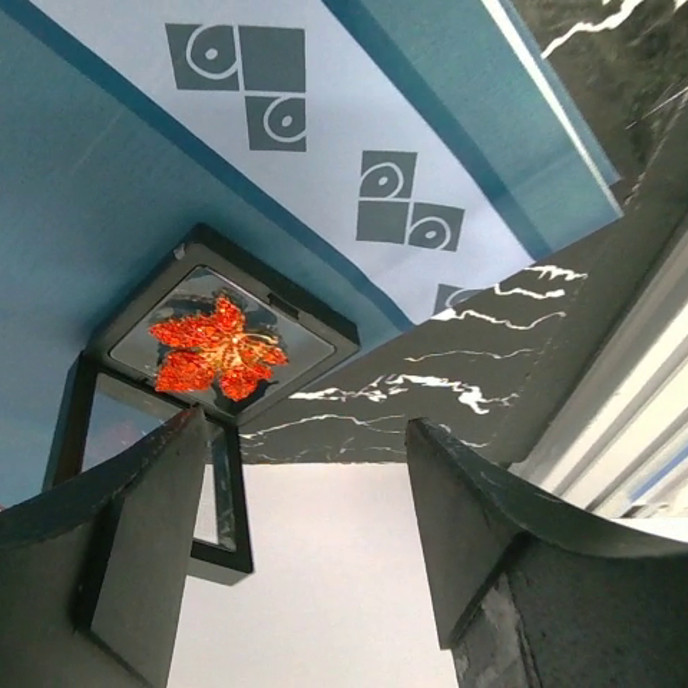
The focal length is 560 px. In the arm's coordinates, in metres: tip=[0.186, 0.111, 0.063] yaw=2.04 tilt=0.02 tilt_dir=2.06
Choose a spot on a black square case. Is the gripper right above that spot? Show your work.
Black square case: at (324, 334)
Going straight down, the gripper lands at: (310, 296)
Error right in the image: about 0.005 m
Error up in the image: about -0.014 m
Image right, in the arm's axes = (cos(yaw), sin(yaw)) = (cos(2.04), sin(2.04)) = (-0.452, 0.892)
Image up, in the arm's axes = (-sin(yaw), cos(yaw)) = (-0.892, -0.452)
Move = error right * image right + error up * image up = 0.005 * (-0.452, 0.892) + (-0.014) * (-0.892, -0.452) = (0.010, 0.011) m
New position = tip + move = (0.186, 0.111) + (0.010, 0.011) = (0.196, 0.122) m
Length of the move = sqrt(0.010^2 + 0.011^2) = 0.015 m
Lined up (within 0.02 m)? 0.015 < 0.02, so yes
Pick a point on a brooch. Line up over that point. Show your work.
Brooch: at (218, 349)
Going straight down, the gripper lands at: (310, 296)
Error right in the image: about -0.030 m
Error up in the image: about -0.014 m
Image right, in the arm's axes = (cos(yaw), sin(yaw)) = (cos(2.04), sin(2.04)) = (-0.452, 0.892)
Image up, in the arm's axes = (-sin(yaw), cos(yaw)) = (-0.892, -0.452)
Move = error right * image right + error up * image up = -0.030 * (-0.452, 0.892) + (-0.014) * (-0.892, -0.452) = (0.026, -0.020) m
New position = tip + move = (0.186, 0.111) + (0.026, -0.020) = (0.212, 0.091) m
Length of the move = sqrt(0.026^2 + (-0.020)^2) = 0.033 m
Lined up to begin with (within 0.02 m)? 0.033 >= 0.02, so no
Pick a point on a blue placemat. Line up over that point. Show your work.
Blue placemat: at (17, 231)
Going straight down, the gripper lands at: (310, 296)
Error right in the image: about -0.085 m
Error up in the image: about 0.024 m
Image right, in the arm's axes = (cos(yaw), sin(yaw)) = (cos(2.04), sin(2.04)) = (-0.452, 0.892)
Image up, in the arm's axes = (-sin(yaw), cos(yaw)) = (-0.892, -0.452)
Move = error right * image right + error up * image up = -0.085 * (-0.452, 0.892) + 0.024 * (-0.892, -0.452) = (0.017, -0.087) m
New position = tip + move = (0.186, 0.111) + (0.017, -0.087) = (0.203, 0.024) m
Length of the move = sqrt(0.017^2 + (-0.087)^2) = 0.089 m
Lined up to begin with (within 0.02 m)? 0.089 >= 0.02, so no
